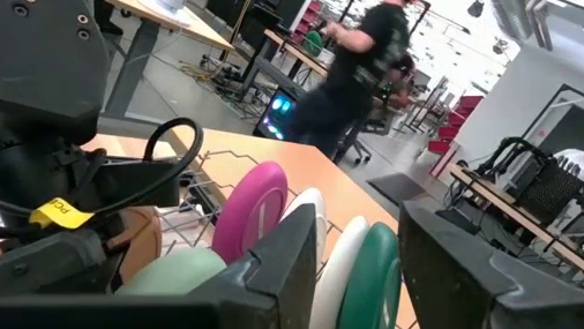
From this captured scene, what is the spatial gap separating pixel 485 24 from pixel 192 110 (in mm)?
4003

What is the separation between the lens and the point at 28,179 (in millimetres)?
240

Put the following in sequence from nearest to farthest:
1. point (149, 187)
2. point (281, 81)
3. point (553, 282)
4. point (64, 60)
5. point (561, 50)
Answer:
point (553, 282) → point (64, 60) → point (149, 187) → point (281, 81) → point (561, 50)

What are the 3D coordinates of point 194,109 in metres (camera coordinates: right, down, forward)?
(-0.746, -0.430, 2.917)

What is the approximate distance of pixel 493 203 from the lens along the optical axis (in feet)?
8.299

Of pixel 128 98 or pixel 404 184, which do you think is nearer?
pixel 128 98

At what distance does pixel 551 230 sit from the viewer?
99.04 inches

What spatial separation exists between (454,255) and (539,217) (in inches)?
122.16

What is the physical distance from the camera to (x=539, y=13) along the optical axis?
3955mm

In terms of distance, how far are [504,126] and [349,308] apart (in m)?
4.533

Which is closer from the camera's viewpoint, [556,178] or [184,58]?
[556,178]

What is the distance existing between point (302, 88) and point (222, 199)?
245.2 centimetres

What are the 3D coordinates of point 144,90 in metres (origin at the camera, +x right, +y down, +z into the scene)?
(-1.050, -0.532, 2.726)

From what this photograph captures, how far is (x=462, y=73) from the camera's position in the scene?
481.2cm

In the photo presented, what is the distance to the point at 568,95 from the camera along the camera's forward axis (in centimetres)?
324.1

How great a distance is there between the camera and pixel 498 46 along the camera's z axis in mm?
4601

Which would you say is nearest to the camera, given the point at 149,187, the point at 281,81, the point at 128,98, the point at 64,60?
the point at 64,60

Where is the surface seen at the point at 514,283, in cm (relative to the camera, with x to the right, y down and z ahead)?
(3.7, 2.0, 5.8)

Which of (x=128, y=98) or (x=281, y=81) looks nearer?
(x=128, y=98)

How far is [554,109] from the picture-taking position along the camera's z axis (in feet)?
11.160

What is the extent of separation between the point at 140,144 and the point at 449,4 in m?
5.051

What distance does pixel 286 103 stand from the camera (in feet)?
9.836

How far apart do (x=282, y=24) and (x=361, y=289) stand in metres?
3.461
